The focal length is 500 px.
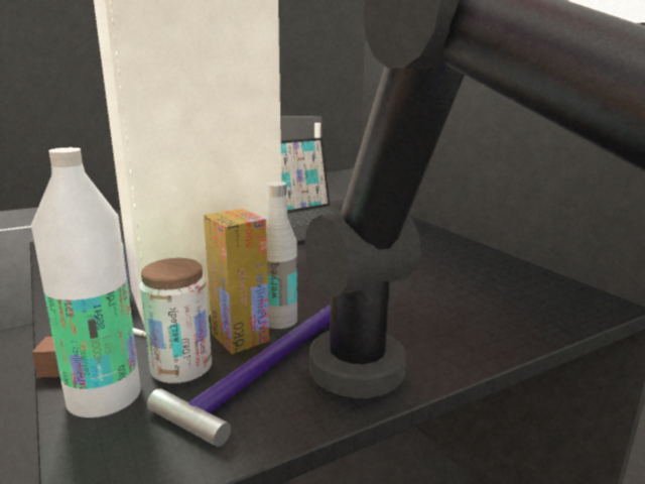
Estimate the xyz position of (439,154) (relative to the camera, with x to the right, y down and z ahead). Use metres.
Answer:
(0.302, -0.225, 1.276)

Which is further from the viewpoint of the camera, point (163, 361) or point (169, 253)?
point (169, 253)

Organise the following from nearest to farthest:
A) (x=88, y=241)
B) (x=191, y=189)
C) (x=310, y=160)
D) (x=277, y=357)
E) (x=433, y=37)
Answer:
(x=433, y=37)
(x=88, y=241)
(x=277, y=357)
(x=191, y=189)
(x=310, y=160)

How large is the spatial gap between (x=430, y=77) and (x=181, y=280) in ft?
1.222

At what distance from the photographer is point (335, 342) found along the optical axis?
65.1 centimetres

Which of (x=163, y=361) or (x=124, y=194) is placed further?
(x=124, y=194)

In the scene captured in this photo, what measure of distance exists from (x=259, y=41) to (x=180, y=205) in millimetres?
273

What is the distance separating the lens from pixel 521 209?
42.60 inches

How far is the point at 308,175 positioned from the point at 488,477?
947 mm

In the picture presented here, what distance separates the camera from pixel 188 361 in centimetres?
64.5

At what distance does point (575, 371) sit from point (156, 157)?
0.914 meters

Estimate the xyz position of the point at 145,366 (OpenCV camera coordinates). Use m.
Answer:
(-0.248, 0.174, 0.694)

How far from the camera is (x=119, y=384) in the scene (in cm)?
59.6

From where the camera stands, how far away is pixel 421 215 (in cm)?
137.5

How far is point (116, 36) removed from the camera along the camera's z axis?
2.146 ft

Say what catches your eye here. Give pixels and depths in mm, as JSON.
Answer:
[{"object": "box", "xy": [237, 278], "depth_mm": 695}, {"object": "bottle", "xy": [280, 259], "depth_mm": 759}, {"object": "hammer", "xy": [230, 386], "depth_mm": 617}, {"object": "jar", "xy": [175, 320], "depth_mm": 620}]

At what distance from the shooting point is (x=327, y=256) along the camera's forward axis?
59.9cm

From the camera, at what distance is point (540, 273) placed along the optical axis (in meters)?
1.024
